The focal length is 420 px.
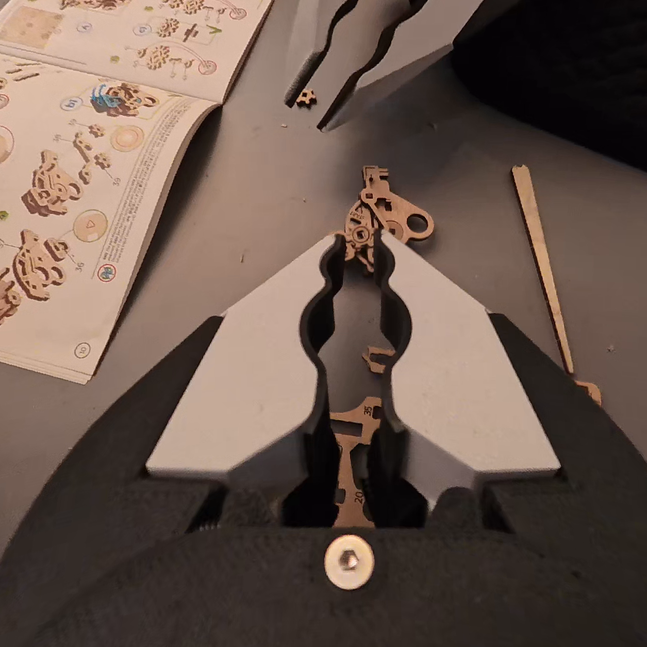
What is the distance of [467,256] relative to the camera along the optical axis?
188mm

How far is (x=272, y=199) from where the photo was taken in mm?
201

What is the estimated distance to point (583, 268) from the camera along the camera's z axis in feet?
0.602

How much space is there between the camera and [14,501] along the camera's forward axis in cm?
17.3

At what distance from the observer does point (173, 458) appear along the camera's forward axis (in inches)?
2.83

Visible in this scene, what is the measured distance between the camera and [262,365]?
0.086 meters

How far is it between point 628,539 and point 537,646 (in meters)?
0.021

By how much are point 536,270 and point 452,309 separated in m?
0.116

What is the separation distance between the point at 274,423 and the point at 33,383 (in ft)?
0.502

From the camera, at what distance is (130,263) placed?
0.187 m

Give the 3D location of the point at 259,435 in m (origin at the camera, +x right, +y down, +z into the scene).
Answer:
(-0.010, 0.018, 0.074)

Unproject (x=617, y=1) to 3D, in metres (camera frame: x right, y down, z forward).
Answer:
(0.167, -0.183, 0.200)

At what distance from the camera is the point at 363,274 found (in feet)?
0.613

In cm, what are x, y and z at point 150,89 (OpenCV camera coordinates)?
(-9.0, -12.4, 21.3)

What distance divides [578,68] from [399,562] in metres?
0.244

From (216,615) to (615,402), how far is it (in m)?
0.178

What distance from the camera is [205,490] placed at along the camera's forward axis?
0.068 meters
